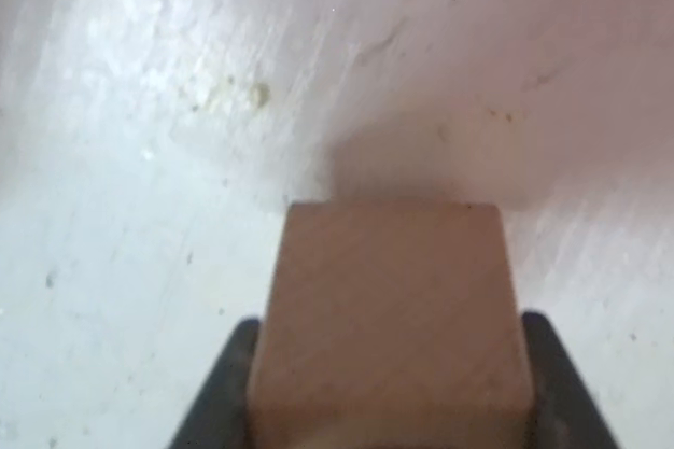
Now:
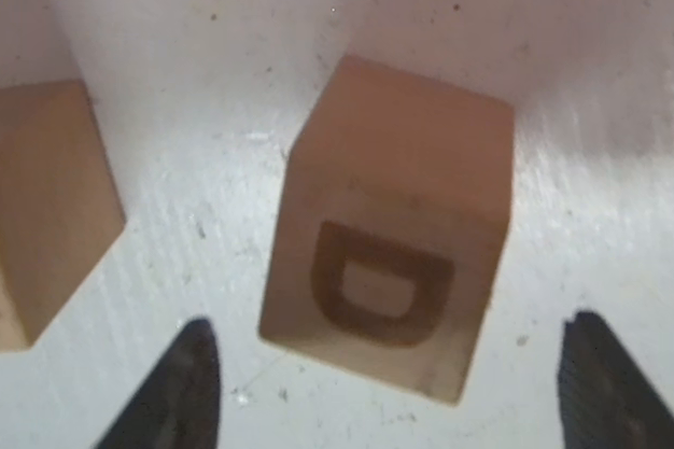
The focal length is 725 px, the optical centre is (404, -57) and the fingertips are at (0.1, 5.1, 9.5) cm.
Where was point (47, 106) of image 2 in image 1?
out of view
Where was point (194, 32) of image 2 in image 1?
[163, 110]
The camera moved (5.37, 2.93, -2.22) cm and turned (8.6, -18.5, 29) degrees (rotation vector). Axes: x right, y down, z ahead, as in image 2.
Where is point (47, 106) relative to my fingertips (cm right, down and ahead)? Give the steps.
In image 1: out of view, so can't triangulate
Depth by eye ≈ 12.4 cm
Right of the camera ≈ -6.1 cm
Down from the camera ≈ 2.6 cm
From the fingertips = (right, down, depth) - fingertips = (-6.1, 2.6, 12.4) - (0.1, 5.1, 9.5) = (-6.2, -2.5, 2.9) cm
If I closed now, would that point be between the fingertips? no
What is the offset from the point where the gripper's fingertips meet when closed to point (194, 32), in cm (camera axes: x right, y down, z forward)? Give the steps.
In image 1: (163, 110)
Lens distortion: small
With the camera's turn undone = (163, 110) rotated by (-8.6, 18.5, -29) degrees = (529, 260)
Disparity in x = 529 - 194 = 335 px
Pixels from centre = 529 - 404 = 125 px
Depth = (focal length · move right - pixels from centre · move ahead) / disparity = (725 · 5.37 - 125 · (-2.22)) / 335 = (3893.25 - (-277.5)) / 335 = 4170.75 / 335 = 12.4 cm
Right of the camera = (x - centre x) · depth / focal length = (194 - 404) · 12.4 / 725 = -3.6 cm
Down from the camera = (y - centre y) · depth / focal length = (32 - (-57)) · 12.4 / 725 = 1.5 cm
From the fingertips = (right, down, depth) - fingertips = (-3.6, 1.5, 12.4) - (0.1, 5.1, 9.5) = (-3.7, -3.6, 2.9) cm
If I closed now, would that point be between the fingertips? no
